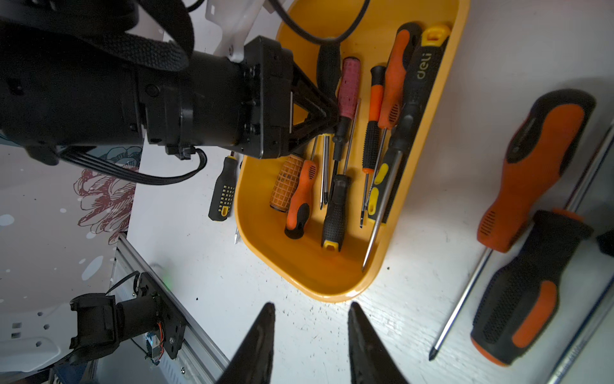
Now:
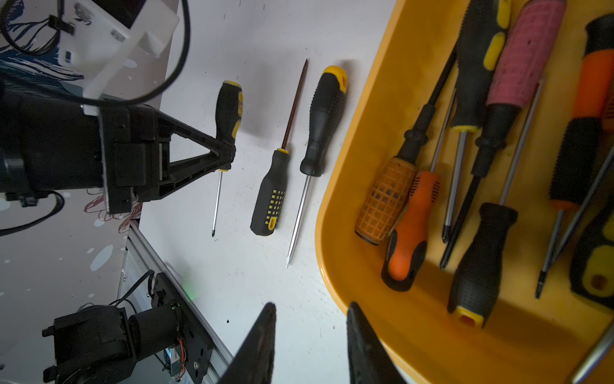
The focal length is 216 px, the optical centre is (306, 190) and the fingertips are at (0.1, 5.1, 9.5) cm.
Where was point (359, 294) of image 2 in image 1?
[266, 242]
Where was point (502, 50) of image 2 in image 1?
[340, 87]
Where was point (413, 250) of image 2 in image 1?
[298, 208]
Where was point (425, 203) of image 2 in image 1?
[305, 179]
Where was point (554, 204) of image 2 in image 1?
[364, 170]
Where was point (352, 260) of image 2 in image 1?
[264, 221]
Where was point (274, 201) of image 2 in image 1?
[225, 194]
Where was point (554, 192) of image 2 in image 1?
[363, 164]
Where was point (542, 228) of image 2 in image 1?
[361, 186]
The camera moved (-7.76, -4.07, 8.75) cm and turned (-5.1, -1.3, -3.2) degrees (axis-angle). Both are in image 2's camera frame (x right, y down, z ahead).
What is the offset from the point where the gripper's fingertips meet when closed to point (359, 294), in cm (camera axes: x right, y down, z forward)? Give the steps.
Same point in image 1: (266, 242)
Lens distortion: small
Without the rotation = (266, 242) rotated by (5.1, 1.3, 3.2) degrees = (269, 220)
Parallax in x = 269 - 359 = -90 px
Pixels from centre = 269 - 306 = -37 px
Depth = (focal length · move right - pixels from centre · move ahead) / parallax = (216 · (-7.76) - (-37) · 8.75) / (-90) = (-1676.16 - (-323.75)) / (-90) = -1352.41 / (-90) = 15.0 cm
Right of the camera ≈ 3.7 cm
Down from the camera ≈ 6.8 cm
From the fingertips = (right, down, depth) - fingertips = (3.7, 6.8, 15.0) - (0.1, 5.1, 9.5) = (3.6, 1.7, 5.5) cm
Between the fingers? no
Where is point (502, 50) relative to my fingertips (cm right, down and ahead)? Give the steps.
Same point in image 1: (340, 87)
Lens distortion: small
Without the rotation = (340, 87) rotated by (5.1, 1.3, 3.2) degrees = (353, 64)
Parallax in x = 353 - 502 = -149 px
Pixels from centre = 353 - 306 = 47 px
Depth = (focal length · move right - pixels from centre · move ahead) / parallax = (216 · (-7.76) - 47 · 8.75) / (-149) = (-1676.16 - 411.25) / (-149) = -2087.41 / (-149) = 14.0 cm
Right of the camera ≈ 12.8 cm
Down from the camera ≈ -8.5 cm
From the fingertips = (right, down, depth) - fingertips = (12.8, -8.5, 14.0) - (0.1, 5.1, 9.5) = (12.7, -13.6, 4.5) cm
Between the fingers? no
